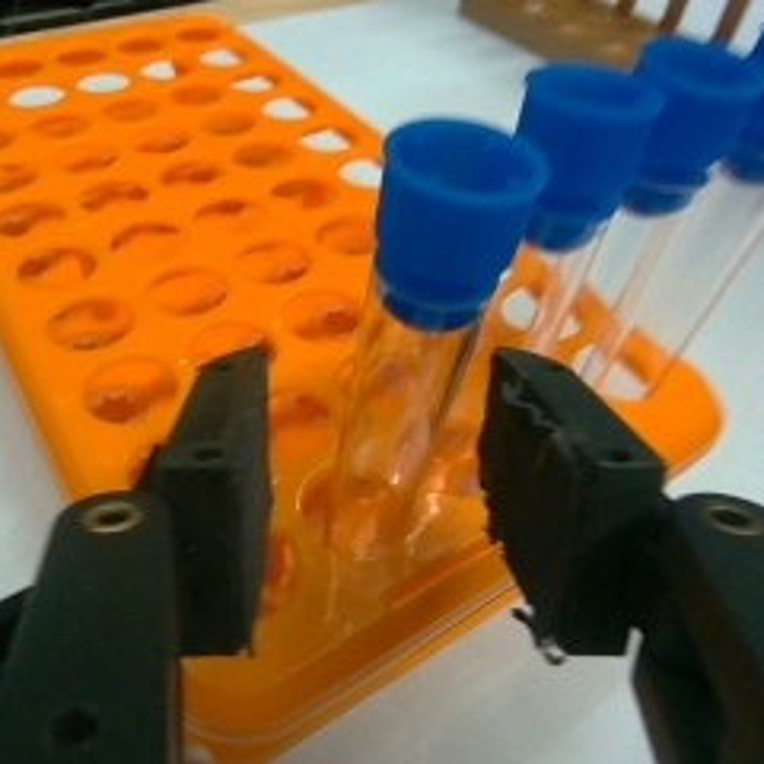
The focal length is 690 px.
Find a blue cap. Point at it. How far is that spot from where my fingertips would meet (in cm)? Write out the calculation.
Where the fingertips would meet: at (374, 429), depth: about 11.4 cm
Blue cap: at (440, 148), depth: about 7.1 cm
Forward = object depth - fingertip depth = 7.1 - 11.4 = -4.3 cm
Right of the fingertips: about 0.3 cm
Down from the fingertips: about -3.2 cm
Total distance = sqrt(forward^2 + right^2 + down^2) = sqrt((-4.3)^2 + 0.3^2 + (-3.2)^2) = 5.4 cm
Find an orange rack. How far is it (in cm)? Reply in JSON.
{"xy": [154, 176], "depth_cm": 18.9}
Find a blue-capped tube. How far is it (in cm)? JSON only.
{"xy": [402, 389], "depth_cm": 8.8}
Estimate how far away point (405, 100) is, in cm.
33.6
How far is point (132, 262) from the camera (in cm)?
16.4
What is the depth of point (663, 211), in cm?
9.8
